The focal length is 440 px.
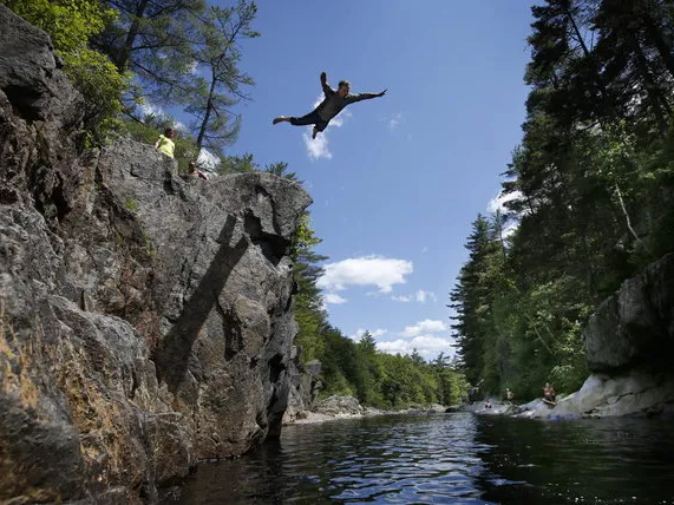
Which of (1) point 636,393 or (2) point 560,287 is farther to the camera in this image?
(2) point 560,287

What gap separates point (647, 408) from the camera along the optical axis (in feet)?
57.5

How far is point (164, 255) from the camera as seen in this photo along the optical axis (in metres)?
12.6

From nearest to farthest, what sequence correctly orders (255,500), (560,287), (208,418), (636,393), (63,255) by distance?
(255,500)
(63,255)
(208,418)
(636,393)
(560,287)

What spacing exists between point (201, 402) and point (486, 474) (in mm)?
7330

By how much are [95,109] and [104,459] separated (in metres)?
10.2

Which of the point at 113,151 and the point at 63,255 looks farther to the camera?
the point at 113,151

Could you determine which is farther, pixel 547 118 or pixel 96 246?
pixel 547 118

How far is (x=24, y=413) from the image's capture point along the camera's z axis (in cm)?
385

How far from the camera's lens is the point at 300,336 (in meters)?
45.1

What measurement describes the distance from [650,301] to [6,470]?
65.4 ft

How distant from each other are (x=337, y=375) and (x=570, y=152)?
44983 millimetres

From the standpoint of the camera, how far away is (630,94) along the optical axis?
76.2 feet

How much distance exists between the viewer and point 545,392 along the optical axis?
78.6 ft

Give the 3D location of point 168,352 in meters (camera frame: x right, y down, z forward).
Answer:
(-4.59, 2.71, 11.82)

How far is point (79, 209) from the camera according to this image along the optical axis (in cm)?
1053

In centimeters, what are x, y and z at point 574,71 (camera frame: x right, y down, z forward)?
(1239, -948, 2344)

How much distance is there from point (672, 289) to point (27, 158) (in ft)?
64.3

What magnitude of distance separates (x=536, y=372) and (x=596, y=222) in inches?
487

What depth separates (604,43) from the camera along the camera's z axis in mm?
21622

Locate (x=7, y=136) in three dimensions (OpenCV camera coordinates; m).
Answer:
(-5.70, -2.01, 7.45)

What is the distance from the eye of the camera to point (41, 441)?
398 centimetres

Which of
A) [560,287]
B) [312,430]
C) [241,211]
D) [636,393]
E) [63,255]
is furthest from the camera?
[560,287]
